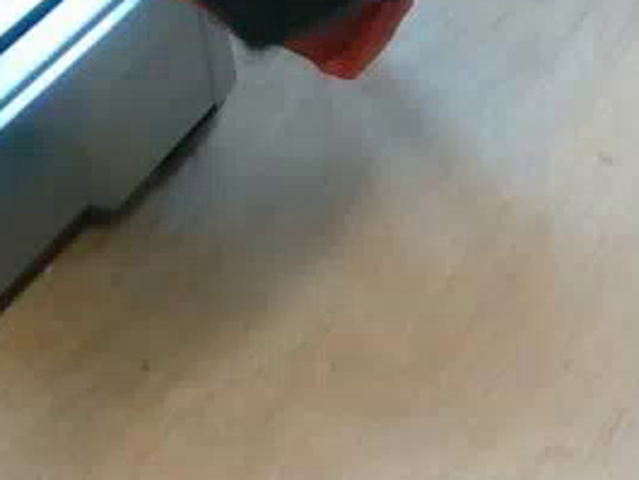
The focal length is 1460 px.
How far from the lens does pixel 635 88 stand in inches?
19.45

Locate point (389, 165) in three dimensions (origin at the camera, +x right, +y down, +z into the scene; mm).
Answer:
(21, -23, 449)

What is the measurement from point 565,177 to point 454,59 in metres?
0.062

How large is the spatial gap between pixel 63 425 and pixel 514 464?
0.114 m

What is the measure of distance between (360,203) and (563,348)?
0.074 meters

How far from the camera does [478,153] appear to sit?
459 millimetres

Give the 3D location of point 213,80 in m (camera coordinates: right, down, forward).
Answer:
(-0.031, -0.047, 0.425)

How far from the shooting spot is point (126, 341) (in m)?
0.384

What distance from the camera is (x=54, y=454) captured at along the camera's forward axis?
35.6cm

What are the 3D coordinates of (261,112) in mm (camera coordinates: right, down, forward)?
(-18, -40, 459)

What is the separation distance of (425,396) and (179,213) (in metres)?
0.090

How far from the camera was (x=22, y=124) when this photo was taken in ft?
1.165

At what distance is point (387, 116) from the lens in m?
0.466

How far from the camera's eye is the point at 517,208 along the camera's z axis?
444mm

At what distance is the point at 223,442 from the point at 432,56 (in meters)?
0.178

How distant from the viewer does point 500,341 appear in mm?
404

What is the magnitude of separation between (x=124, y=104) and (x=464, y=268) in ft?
0.359

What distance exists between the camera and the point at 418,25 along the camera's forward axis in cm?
50.3
